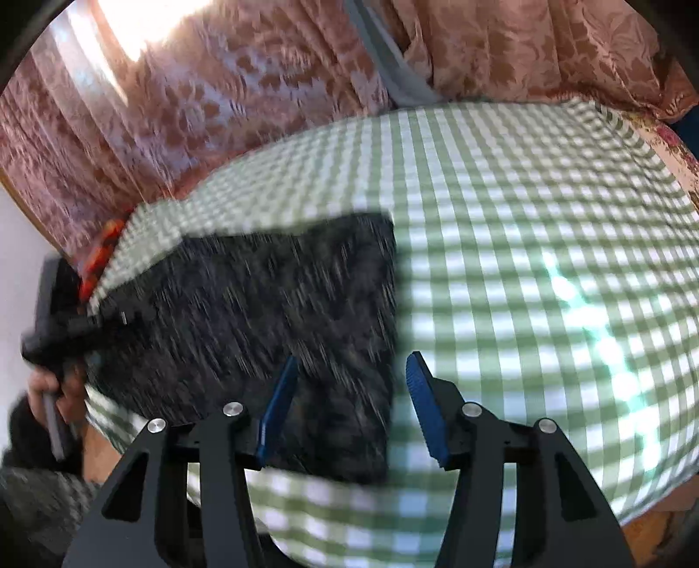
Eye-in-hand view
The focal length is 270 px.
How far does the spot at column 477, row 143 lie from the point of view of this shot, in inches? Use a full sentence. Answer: The z-distance from the camera to the spot at column 477, row 143 is 10.7 inches.
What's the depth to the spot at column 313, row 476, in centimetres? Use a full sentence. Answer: The spot at column 313, row 476 sits 13.1 centimetres from the camera.
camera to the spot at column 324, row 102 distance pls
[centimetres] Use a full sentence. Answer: The camera is separated from the spot at column 324, row 102 by 40.7 centimetres.
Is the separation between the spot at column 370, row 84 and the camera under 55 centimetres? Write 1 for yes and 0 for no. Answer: 1
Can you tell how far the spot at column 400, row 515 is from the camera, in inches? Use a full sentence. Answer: The z-distance from the camera to the spot at column 400, row 515 is 4.3 inches.
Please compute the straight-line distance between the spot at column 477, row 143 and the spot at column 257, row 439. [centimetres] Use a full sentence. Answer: The Euclidean distance from the spot at column 477, row 143 to the spot at column 257, row 439 measures 36.0 centimetres.
